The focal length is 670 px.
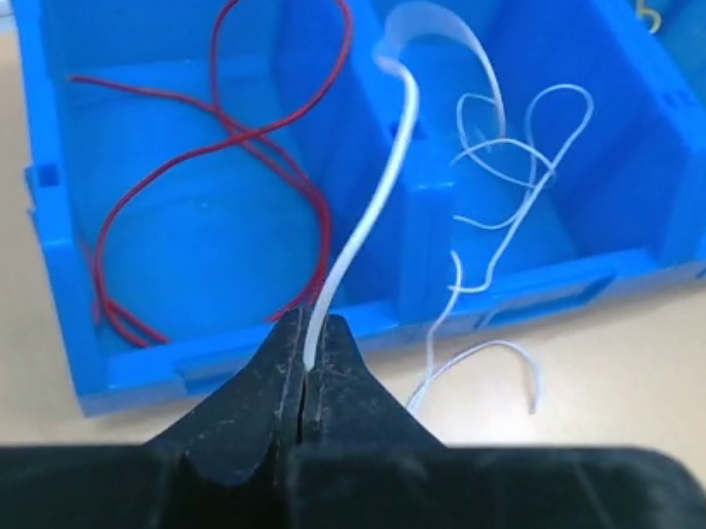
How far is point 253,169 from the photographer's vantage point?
40.0 cm

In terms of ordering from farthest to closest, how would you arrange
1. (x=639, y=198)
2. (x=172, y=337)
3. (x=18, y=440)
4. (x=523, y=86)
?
(x=523, y=86), (x=639, y=198), (x=172, y=337), (x=18, y=440)

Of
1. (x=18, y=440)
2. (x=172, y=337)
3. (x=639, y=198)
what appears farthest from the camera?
(x=639, y=198)

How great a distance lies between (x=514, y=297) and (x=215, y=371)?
0.148 metres

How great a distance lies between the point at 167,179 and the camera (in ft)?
1.259

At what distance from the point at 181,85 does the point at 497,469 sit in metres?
0.419

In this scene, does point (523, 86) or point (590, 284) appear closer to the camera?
point (590, 284)

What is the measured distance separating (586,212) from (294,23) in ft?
0.668

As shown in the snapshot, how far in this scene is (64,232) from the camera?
235 millimetres

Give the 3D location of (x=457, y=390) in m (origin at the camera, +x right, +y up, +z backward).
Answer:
(0.056, -0.067, -0.360)

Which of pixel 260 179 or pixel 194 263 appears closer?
pixel 194 263

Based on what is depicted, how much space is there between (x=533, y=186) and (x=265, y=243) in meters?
0.174

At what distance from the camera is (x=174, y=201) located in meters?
0.378

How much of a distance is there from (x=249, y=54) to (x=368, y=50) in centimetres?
15.0

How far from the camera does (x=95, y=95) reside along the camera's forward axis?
40.0 centimetres

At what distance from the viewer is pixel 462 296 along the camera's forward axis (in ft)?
1.063

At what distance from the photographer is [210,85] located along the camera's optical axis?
424 mm

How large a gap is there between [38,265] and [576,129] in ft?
1.020

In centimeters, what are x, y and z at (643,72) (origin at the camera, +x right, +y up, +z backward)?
(15.0, 9.9, -34.7)

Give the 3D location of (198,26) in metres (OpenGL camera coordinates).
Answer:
(-0.095, 0.146, -0.406)

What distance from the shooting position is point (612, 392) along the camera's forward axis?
379mm

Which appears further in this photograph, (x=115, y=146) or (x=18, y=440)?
(x=115, y=146)

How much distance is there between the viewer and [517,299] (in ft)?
1.101
